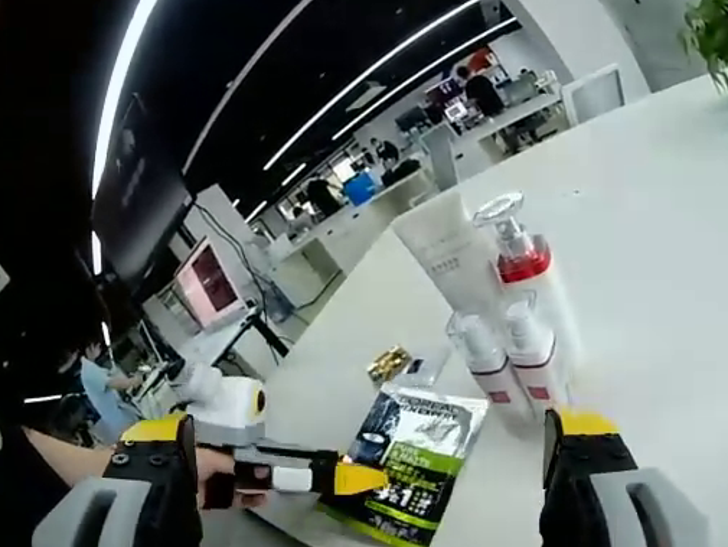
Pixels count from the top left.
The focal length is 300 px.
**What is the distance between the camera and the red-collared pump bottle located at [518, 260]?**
Approximately 18.6 cm.

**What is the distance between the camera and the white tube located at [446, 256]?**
Approximately 22.2 cm.

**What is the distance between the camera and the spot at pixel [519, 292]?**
Approximately 17.4 cm.

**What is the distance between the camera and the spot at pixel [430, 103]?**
Approximately 457.6 cm.

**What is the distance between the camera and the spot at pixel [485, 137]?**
Approximately 227.4 cm.

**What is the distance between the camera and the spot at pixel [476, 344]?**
Approximately 18.5 cm.

